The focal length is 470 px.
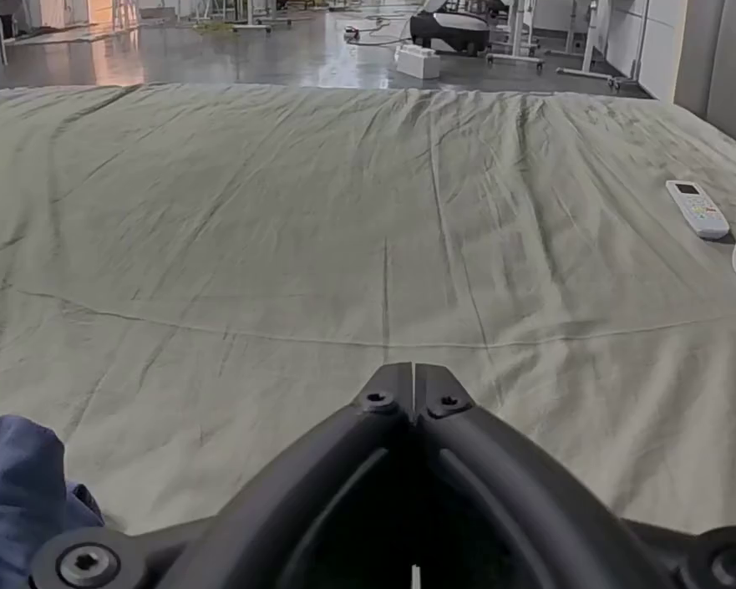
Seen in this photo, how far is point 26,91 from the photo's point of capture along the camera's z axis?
3.263 ft

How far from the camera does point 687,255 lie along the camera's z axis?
17.07 inches

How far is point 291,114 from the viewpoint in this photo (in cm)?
79.5

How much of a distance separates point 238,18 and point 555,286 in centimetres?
623.2

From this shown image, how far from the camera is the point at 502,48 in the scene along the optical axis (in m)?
3.898

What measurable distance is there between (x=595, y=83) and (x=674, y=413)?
3615 millimetres

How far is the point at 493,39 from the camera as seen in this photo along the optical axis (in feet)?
13.473

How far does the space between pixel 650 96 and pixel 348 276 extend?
3400mm

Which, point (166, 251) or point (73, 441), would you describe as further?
point (166, 251)

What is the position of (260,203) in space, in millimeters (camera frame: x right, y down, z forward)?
(-125, -101, 532)

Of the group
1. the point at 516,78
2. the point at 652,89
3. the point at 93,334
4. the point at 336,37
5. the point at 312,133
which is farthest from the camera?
the point at 336,37

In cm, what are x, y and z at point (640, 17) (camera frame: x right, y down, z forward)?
(200.7, -193.0, 264.5)

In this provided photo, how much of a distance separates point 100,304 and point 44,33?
779.2cm

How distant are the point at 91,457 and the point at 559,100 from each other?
101.4cm

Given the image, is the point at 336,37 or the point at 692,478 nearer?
the point at 692,478

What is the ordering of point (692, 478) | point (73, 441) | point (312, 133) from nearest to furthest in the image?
point (692, 478) < point (73, 441) < point (312, 133)

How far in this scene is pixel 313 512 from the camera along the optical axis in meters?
0.071

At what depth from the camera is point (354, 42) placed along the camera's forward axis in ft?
13.870

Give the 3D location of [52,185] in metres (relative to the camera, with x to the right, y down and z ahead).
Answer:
(-0.435, -0.119, 0.552)

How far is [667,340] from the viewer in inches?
13.60

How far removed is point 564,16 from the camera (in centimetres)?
425.4

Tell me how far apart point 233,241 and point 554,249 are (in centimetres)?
32.5

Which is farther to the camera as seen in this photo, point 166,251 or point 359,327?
point 166,251
